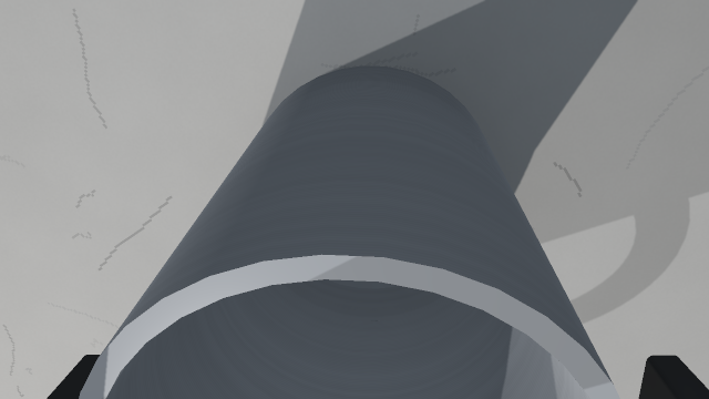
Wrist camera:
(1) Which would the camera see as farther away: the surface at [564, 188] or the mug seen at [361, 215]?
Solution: The surface at [564, 188].
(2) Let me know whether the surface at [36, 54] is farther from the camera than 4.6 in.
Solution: Yes.
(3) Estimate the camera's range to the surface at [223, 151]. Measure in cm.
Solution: 16.1 cm.
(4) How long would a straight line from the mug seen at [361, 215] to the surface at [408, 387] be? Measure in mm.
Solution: 81 mm.
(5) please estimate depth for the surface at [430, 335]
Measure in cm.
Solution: 14.5 cm.
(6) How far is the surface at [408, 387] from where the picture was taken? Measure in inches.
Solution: 5.2 in.
